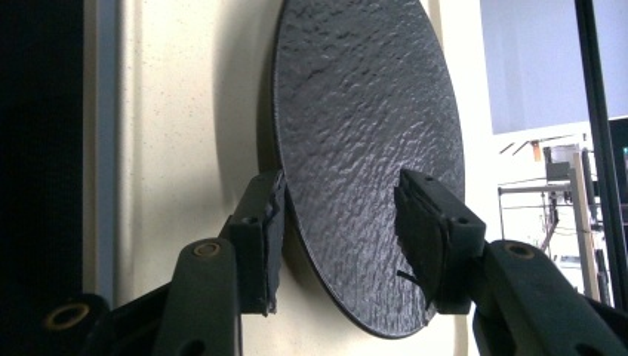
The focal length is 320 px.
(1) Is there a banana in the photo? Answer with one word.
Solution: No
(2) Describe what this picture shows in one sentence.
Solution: A black two-fingered gripper is positioned around a dark, textured, round slate-like plate resting on a pale speckled surface, with a bright cluttered room in the background.
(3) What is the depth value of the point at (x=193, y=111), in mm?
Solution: 112 millimetres
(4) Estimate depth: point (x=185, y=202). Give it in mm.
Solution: 108 millimetres
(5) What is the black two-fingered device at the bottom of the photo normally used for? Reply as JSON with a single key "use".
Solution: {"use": "gripping and picking up objects"}
